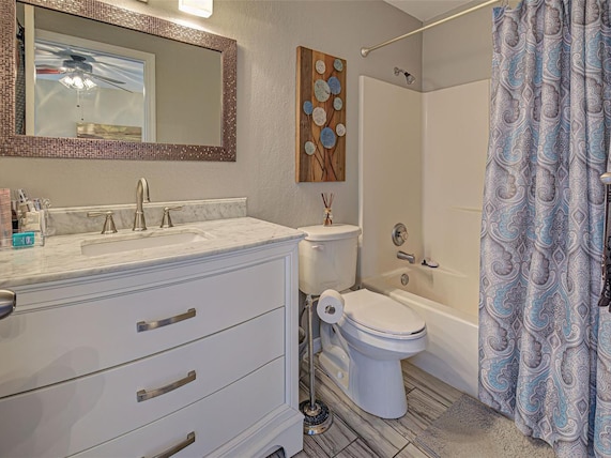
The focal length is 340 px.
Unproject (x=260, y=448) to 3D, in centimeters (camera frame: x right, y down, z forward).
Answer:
(-17, 83, 128)

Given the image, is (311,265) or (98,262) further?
(311,265)

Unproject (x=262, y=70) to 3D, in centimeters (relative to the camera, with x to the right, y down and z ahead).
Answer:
(-23, -86, 182)

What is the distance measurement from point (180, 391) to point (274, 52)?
169 cm

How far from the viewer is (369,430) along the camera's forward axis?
5.15 ft

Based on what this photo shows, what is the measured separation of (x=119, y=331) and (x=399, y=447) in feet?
4.13

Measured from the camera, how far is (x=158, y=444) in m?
1.05

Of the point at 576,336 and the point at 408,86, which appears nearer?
the point at 576,336

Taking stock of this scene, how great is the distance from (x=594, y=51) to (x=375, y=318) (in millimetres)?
1397

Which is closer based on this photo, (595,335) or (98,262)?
(98,262)

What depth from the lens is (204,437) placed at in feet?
3.77

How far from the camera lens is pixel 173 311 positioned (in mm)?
1034

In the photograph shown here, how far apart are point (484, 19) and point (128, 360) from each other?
294 cm

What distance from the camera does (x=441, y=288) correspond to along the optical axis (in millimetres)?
2561

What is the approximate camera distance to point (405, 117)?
8.48 feet

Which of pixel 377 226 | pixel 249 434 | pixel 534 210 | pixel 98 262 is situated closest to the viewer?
pixel 98 262

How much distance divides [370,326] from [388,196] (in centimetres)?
124

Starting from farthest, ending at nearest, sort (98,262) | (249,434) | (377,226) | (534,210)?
(377,226) → (534,210) → (249,434) → (98,262)

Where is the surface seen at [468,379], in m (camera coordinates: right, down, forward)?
(0.87, 0.80, 1.80)

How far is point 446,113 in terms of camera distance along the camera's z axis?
2.61 metres

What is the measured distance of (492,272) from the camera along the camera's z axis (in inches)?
61.3

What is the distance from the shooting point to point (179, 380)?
41.7 inches

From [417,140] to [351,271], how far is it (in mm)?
1378
